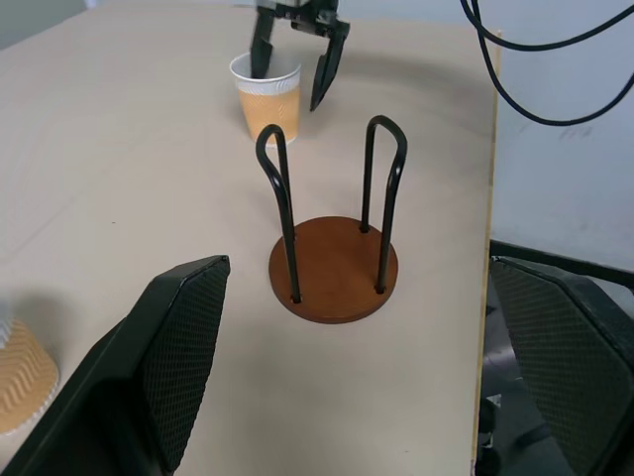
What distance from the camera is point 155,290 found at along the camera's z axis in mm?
74

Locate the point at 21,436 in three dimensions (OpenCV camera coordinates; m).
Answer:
(-0.187, 0.125, 0.244)

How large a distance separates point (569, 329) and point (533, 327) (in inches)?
0.49

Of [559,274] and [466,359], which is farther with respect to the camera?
[466,359]

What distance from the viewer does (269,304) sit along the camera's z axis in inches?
11.73

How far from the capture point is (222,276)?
0.098 m

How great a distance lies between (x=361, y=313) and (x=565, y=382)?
21.4cm

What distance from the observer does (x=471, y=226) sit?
0.343 metres

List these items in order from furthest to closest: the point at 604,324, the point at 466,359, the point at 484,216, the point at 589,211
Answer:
the point at 589,211, the point at 484,216, the point at 466,359, the point at 604,324

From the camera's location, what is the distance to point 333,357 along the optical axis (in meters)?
0.267

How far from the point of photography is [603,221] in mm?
935

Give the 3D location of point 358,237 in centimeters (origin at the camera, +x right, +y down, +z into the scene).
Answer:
(3.5, -0.2, 33.2)

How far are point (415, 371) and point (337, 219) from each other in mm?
146

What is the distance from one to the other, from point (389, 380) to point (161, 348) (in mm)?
218

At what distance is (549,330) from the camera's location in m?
0.077

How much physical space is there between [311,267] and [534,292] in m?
0.237

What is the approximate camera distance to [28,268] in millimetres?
338

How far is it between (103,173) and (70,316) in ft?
0.600

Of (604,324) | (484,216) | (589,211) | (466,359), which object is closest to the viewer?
(604,324)

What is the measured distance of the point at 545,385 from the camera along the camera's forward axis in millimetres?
79

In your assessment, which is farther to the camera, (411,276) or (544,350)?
(411,276)

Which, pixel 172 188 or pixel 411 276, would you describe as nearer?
pixel 411 276

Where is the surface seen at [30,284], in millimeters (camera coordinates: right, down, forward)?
(-242, 38, 326)
